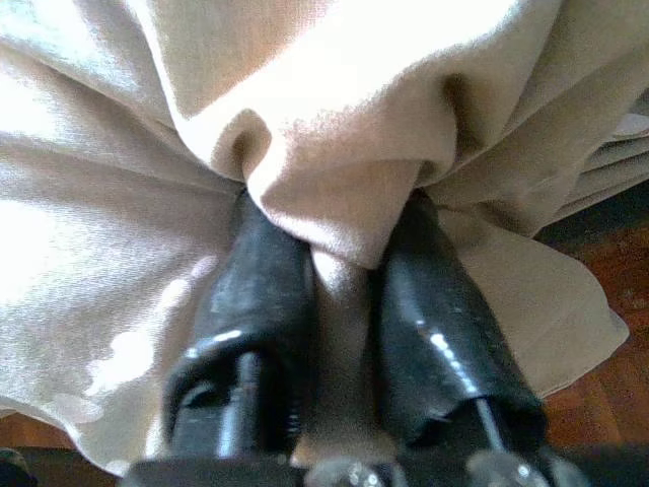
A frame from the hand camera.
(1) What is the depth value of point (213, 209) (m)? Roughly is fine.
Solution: 0.08 m.
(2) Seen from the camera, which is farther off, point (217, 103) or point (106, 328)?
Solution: Point (106, 328).
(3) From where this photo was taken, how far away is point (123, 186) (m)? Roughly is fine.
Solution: 0.08 m.
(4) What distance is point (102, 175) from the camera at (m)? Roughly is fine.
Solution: 0.08 m.
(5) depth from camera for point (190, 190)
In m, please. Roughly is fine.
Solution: 0.08 m.
